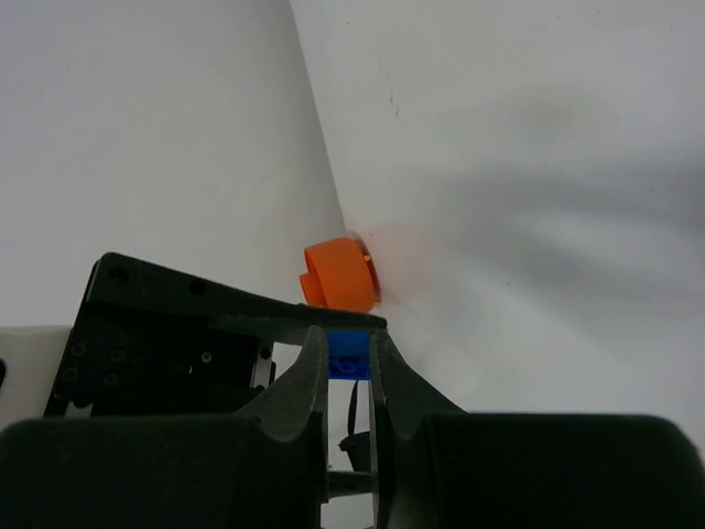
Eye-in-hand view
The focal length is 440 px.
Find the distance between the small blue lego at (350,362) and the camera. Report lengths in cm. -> Somewhere near 14.3 centimetres.
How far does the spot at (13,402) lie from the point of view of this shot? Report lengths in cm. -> Roughly 16.9 centimetres.
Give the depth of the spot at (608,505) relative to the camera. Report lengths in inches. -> 1.2 inches.
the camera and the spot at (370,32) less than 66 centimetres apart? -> Yes.
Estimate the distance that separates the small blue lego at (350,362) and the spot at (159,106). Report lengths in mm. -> roughly 786 millimetres
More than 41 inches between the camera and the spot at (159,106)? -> No.
